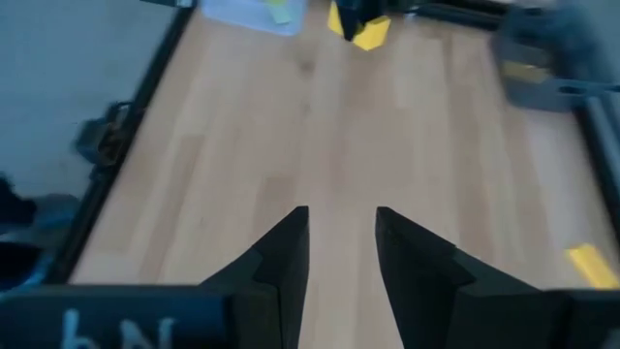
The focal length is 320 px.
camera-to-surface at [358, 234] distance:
42 cm
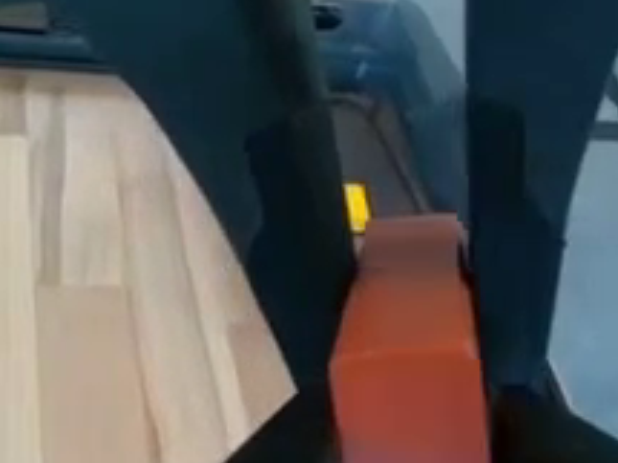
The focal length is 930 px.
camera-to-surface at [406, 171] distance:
60 cm
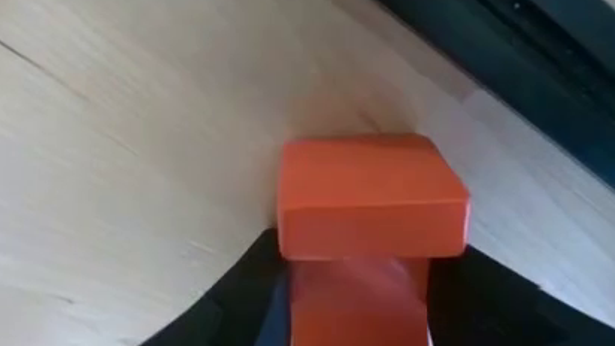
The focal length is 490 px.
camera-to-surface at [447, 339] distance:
8 cm
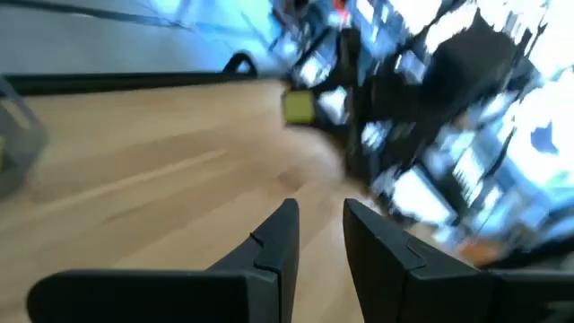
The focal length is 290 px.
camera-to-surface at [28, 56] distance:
128 cm
